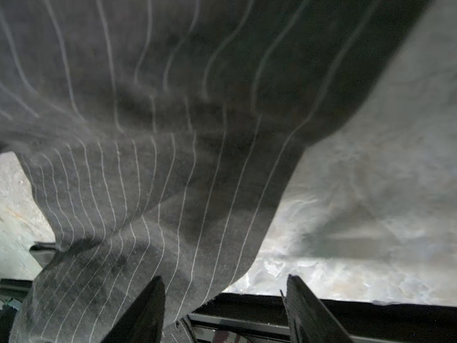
Prompt: I'd like the distance from the camera to the cloth at (58, 84). (Unit: meters) Roughly is fine. Just the number.
Response: 0.06

Prompt: Which way to the cloth at (58, 84) from the tool tip, left or right?
Response: left

Prompt: Report the cloth at (58, 84)'s offset above or below the gripper's aim line in the end effector's frame. (Unit: meters) Roughly is fine. Just the number. Count down as positive.
Response: -0.08

